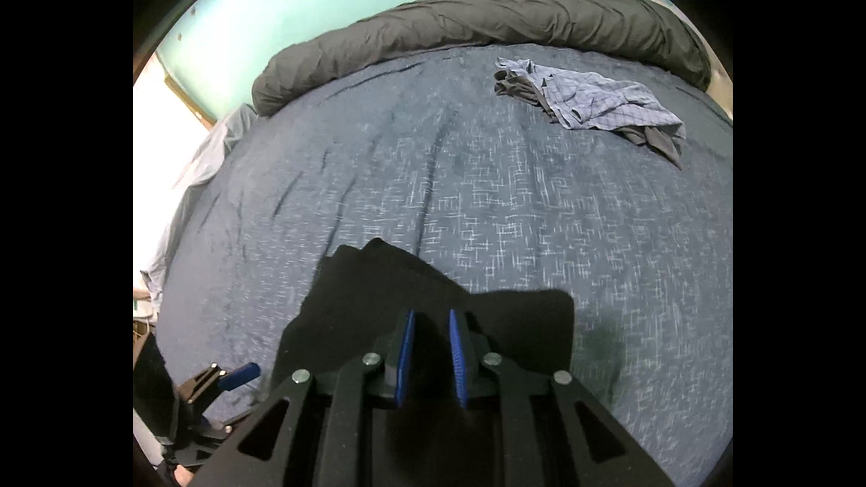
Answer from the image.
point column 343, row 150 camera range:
13 inches
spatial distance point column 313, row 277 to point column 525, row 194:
9 inches
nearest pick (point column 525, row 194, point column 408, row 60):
point column 525, row 194
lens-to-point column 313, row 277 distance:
9 inches
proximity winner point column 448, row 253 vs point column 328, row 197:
point column 448, row 253
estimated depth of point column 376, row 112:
14 inches
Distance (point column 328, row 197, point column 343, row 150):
4 inches
